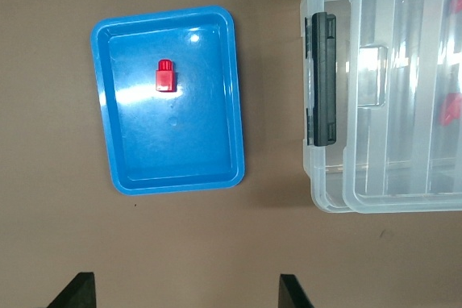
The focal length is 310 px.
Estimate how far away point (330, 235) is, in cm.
65.5
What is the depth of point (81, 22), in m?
0.590
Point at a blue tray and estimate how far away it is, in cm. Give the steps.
Pixel: (174, 142)
Edge pixels: (160, 13), (178, 191)
Size in the image = √((178 − 160)² + (191 − 13)²) = 179 px
Real size ≈ 33.0 cm
Distance from the camera = focal length × real size ÷ size in the image = 310 × 33.0 ÷ 179 = 57.2 cm
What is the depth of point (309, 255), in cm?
66.7
